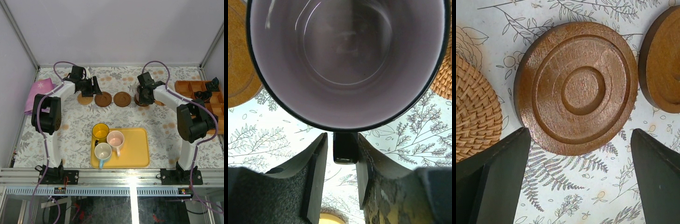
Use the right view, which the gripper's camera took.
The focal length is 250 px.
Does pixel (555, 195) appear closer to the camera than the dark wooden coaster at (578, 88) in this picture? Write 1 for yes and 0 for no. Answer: 0
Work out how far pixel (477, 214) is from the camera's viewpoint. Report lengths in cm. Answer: The camera is 8 cm from pixel (477, 214).
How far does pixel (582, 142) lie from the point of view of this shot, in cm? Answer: Maybe 21 cm.
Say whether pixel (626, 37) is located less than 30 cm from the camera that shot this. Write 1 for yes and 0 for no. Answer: 1
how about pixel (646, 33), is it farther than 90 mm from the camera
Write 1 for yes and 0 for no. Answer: 1
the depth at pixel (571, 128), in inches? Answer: Maybe 8 in.
